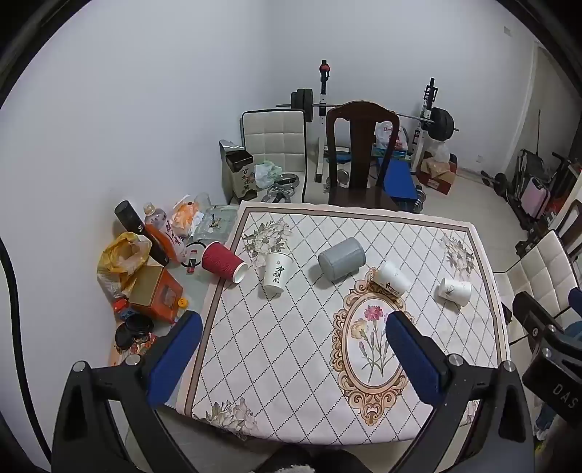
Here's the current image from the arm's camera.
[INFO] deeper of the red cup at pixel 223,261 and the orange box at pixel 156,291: red cup
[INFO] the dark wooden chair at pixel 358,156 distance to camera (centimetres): 118.2
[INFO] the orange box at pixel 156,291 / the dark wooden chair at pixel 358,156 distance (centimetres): 119.0
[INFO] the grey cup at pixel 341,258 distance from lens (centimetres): 53.7
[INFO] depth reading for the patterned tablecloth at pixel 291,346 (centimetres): 48.4
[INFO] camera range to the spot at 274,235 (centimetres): 69.1
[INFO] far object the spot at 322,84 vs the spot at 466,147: spot at 466,147
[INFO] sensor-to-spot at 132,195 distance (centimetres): 53.5
